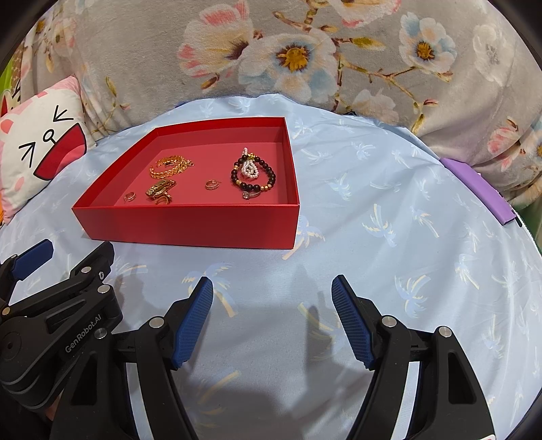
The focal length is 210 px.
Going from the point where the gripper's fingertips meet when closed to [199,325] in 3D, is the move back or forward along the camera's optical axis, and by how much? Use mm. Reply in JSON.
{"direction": "back", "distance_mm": 39}

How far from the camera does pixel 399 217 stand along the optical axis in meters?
0.215

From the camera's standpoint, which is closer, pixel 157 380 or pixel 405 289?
pixel 157 380

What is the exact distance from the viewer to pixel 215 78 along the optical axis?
377 millimetres

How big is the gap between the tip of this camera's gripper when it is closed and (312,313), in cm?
3.9

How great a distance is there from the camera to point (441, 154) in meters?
0.394

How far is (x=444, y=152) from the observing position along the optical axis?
0.390 meters

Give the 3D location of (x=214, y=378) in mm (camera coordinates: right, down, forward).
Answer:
(-36, 94, 102)

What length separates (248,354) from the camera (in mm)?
117

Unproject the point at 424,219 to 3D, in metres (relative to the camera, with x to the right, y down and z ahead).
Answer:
(0.200, -0.010, 0.224)

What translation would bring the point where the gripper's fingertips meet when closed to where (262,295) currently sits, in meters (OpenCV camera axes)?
(-0.008, 0.014, 0.022)

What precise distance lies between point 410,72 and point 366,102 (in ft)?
0.477

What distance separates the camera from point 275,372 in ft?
0.355

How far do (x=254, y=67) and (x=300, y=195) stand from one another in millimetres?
341

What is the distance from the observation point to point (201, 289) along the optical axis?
0.099 m

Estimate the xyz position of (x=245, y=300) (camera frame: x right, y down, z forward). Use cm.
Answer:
(-2.0, 5.3, 14.8)

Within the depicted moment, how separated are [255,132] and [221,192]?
154mm

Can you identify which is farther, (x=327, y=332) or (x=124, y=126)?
(x=124, y=126)

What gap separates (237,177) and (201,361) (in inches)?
8.59

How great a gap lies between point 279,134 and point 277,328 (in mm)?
309

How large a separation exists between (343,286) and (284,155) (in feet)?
0.766

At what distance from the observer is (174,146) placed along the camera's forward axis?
0.345m

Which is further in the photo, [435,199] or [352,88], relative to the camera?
[352,88]

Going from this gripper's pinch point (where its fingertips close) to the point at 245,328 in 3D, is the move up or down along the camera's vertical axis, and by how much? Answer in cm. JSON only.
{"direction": "down", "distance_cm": 3.3}

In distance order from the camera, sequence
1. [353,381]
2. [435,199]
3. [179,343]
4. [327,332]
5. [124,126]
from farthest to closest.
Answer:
[124,126] → [435,199] → [327,332] → [353,381] → [179,343]

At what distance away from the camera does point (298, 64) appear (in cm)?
34.4

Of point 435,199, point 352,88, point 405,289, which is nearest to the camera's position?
point 405,289
